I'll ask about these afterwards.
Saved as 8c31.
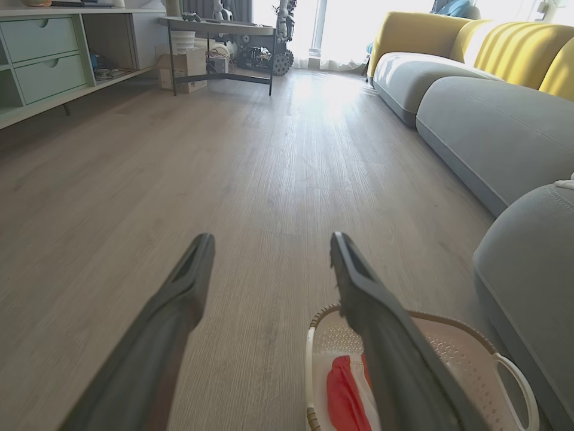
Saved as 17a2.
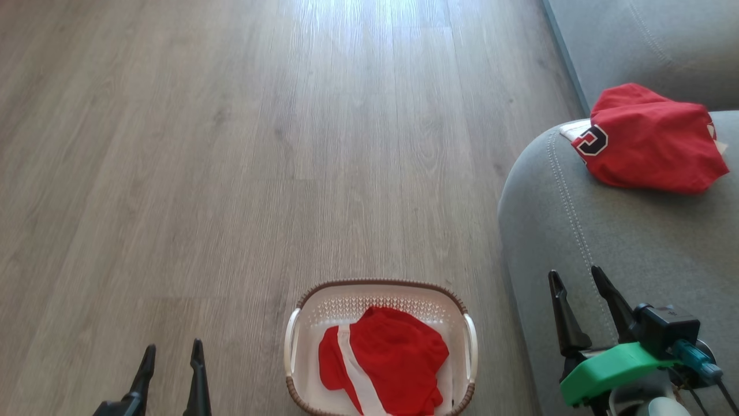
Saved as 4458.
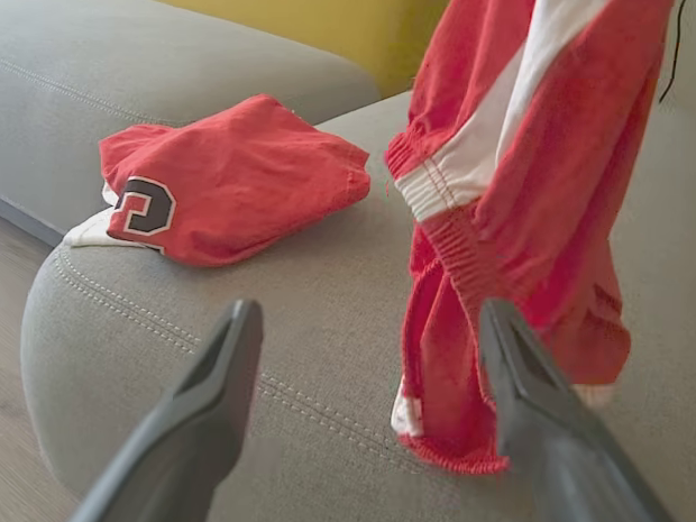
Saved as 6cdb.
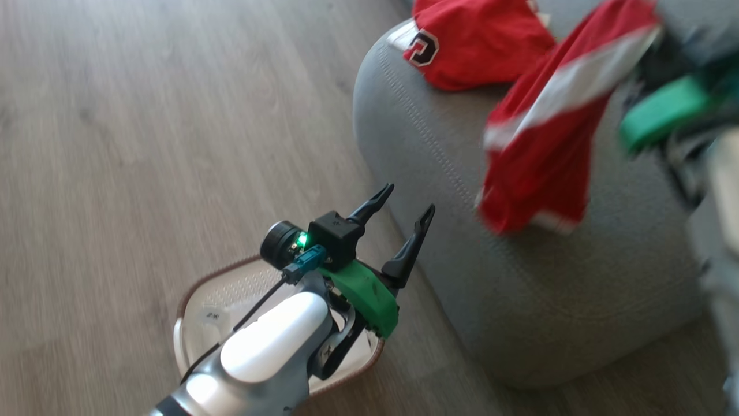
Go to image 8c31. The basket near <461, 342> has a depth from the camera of 50cm.
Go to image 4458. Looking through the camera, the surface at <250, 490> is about 37cm away.
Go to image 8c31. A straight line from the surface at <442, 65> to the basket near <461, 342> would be 186cm long.
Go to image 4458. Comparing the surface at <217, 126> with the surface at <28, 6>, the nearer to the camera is the surface at <217, 126>.
